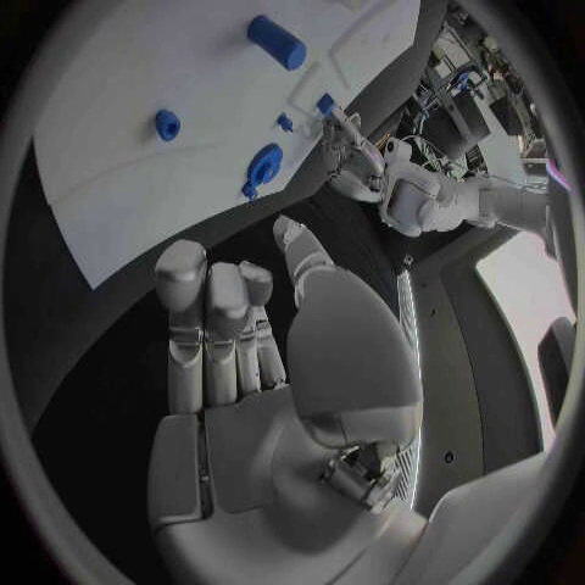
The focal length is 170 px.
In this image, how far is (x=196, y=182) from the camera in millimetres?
145

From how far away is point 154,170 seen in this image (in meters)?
0.089

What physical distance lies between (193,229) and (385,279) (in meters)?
2.365

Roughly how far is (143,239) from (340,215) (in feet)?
6.051

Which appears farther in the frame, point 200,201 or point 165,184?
point 200,201

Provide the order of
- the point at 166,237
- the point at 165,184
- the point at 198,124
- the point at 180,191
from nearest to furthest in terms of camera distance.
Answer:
1. the point at 198,124
2. the point at 165,184
3. the point at 180,191
4. the point at 166,237

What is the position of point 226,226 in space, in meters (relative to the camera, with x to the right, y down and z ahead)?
(-0.128, -0.112, 0.319)

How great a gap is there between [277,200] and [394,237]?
8.149 ft

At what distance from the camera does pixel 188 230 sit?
0.220m

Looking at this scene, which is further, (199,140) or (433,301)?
(433,301)

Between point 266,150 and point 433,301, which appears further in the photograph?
point 433,301

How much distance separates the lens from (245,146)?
0.525 feet

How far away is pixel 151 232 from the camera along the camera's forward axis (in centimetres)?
13.8

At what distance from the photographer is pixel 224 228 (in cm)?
32.2

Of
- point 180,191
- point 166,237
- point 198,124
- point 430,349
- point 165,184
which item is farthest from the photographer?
point 430,349

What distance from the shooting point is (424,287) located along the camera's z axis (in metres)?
1.833

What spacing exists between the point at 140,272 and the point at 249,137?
8.07 inches

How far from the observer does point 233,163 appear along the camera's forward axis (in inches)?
6.67

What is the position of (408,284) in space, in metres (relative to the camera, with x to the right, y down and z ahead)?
(1.832, -0.100, 2.089)

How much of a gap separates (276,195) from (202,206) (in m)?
0.258

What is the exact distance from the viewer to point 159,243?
0.179 m

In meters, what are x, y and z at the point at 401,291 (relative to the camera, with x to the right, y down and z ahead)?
(1.734, -0.011, 2.152)

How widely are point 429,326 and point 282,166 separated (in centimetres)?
215.9
